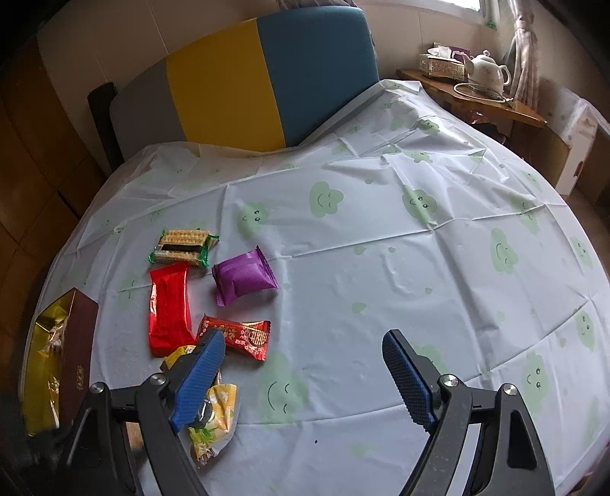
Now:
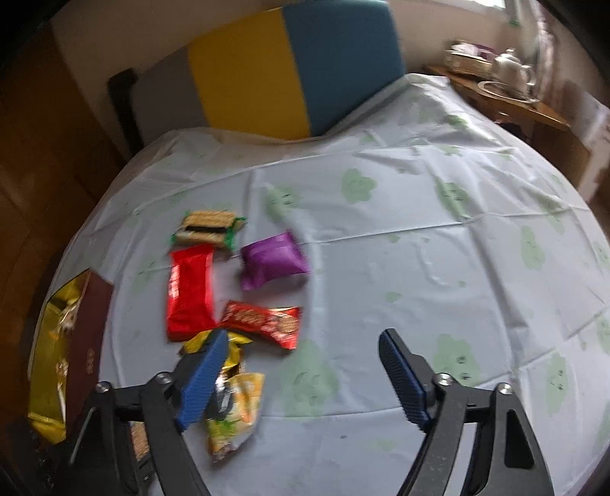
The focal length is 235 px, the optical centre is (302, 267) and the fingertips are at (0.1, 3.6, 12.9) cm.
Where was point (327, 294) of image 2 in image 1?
[295, 308]
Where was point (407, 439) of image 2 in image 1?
[379, 443]
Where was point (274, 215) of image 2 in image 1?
[245, 232]
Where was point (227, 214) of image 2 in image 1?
[201, 233]
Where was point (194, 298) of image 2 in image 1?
[172, 315]
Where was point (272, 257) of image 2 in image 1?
[242, 273]
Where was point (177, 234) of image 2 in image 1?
[155, 253]
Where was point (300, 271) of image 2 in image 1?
[269, 286]
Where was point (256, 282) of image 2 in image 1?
[226, 299]
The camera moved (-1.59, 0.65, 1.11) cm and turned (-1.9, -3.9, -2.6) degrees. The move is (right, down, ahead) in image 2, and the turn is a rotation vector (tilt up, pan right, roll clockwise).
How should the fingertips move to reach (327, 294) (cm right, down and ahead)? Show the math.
Match in image 1: (295, 308)
Lens distortion: small
Without the rotation = (295, 308) rotated by (1.9, 3.9, 2.6) degrees = (309, 300)
Parallax in x = 309 - 327 = -18 px
Pixels from centre = 309 - 302 = 7 px
Depth = (focal length · move right - pixels from centre · move ahead) / parallax = (235 · (-1.59) - 7 · 1.11) / (-18) = (-373.65 - 7.77) / (-18) = -381.42 / (-18) = 21.2 cm
Right of the camera = (x - centre x) · depth / focal length = (327 - 302) · 21.2 / 235 = 2.3 cm
Down from the camera = (y - centre y) · depth / focal length = (294 - 267) · 21.2 / 235 = 2.4 cm
From the fingertips = (right, down, depth) - fingertips = (2.3, 2.4, 21.2) - (0.1, 3.6, 12.9) = (2.2, -1.2, 8.3) cm
Would closing now pinch that exact spot? no
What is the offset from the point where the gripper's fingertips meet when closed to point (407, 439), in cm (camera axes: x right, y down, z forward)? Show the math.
Match in image 1: (379, 443)
Lens distortion: too large to triangulate
Estimated depth ≈ 12.7 cm
Right of the camera ≈ 7.8 cm
Down from the camera ≈ 12.9 cm
From the fingertips = (right, down, depth) - fingertips = (7.8, 12.9, 12.7) - (0.1, 3.6, 12.9) = (7.7, 9.3, -0.2) cm
Would closing now pinch that exact spot? no
